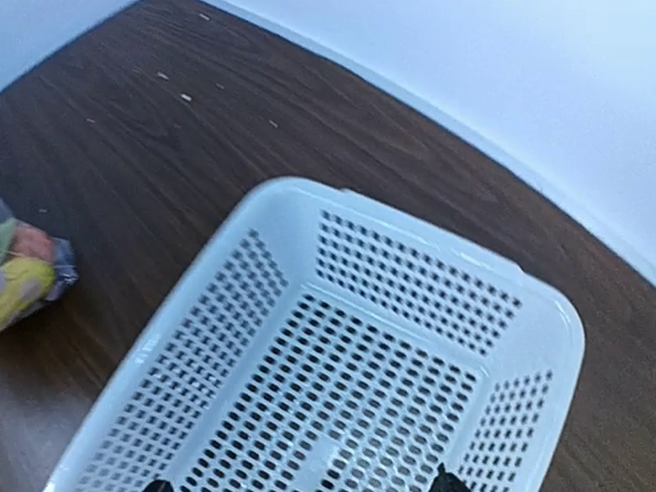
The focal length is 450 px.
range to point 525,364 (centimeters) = 30.1
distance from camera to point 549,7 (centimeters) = 33.1
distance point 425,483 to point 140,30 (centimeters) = 75.9
